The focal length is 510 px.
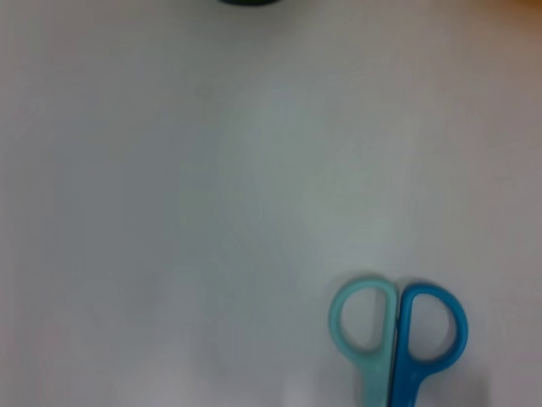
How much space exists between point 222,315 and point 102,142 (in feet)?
0.32

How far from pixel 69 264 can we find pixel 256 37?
13.3 centimetres

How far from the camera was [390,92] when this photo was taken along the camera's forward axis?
0.21m

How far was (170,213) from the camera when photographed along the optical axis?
22.9cm

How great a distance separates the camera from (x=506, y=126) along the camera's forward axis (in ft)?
0.66

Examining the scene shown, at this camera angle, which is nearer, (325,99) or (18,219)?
(325,99)

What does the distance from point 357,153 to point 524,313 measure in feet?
0.29

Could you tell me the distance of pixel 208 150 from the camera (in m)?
0.23

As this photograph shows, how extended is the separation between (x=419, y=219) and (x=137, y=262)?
4.89 inches

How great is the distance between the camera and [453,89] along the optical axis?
206 mm

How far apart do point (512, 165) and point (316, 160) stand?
7.6 cm

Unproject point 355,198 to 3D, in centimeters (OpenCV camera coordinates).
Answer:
(3.2, -0.2, 21.1)

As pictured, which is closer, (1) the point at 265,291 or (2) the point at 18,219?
(1) the point at 265,291

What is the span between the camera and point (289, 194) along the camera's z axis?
8.58 inches

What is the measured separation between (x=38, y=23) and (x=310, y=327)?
194 mm

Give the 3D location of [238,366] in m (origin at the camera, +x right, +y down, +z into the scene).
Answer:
(-0.016, 0.069, 0.218)

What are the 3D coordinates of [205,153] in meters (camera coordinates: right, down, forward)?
(-0.032, -0.023, 0.228)

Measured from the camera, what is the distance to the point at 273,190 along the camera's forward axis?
0.22 meters

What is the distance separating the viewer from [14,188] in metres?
0.25

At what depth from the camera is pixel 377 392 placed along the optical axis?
202 millimetres

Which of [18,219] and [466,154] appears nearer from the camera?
[466,154]
